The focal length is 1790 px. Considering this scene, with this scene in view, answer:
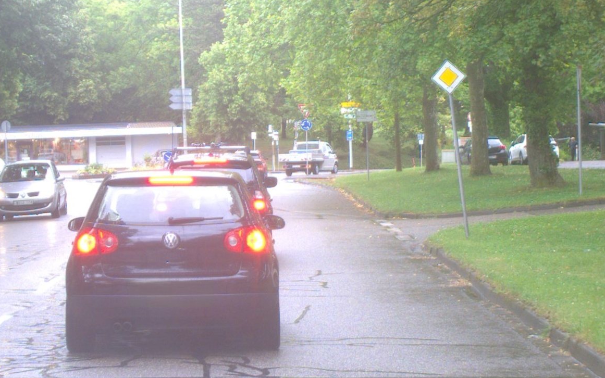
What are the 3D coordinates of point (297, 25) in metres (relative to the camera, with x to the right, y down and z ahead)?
(-0.19, -5.70, 62.67)

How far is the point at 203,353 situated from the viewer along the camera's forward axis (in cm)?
1446

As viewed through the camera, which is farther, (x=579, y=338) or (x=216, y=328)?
(x=579, y=338)

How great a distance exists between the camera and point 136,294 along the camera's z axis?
535 inches

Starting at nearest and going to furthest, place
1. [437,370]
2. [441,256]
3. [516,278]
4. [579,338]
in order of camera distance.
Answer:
[437,370] < [579,338] < [516,278] < [441,256]

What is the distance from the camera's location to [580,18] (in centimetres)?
4030

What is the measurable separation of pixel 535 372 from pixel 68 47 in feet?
122

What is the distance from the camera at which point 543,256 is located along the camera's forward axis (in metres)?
23.7

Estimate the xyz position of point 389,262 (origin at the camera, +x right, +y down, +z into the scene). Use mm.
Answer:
(1258, 1061, 25970)

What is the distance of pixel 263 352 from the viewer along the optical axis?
14231mm

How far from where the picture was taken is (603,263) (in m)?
22.1

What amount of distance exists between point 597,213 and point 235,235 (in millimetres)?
20114

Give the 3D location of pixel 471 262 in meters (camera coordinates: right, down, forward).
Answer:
(2.33, 1.00, 24.62)

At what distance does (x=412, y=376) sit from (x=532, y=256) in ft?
37.3

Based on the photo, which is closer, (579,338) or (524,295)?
(579,338)

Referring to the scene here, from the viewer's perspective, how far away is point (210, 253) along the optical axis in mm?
13662

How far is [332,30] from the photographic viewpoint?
2203 inches

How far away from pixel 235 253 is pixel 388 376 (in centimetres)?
164

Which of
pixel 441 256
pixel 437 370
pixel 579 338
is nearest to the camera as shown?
pixel 437 370

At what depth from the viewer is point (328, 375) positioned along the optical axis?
41.6 feet

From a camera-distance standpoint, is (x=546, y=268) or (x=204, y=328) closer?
(x=204, y=328)

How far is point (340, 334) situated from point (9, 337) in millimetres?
2948

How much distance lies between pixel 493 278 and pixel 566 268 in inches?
37.0
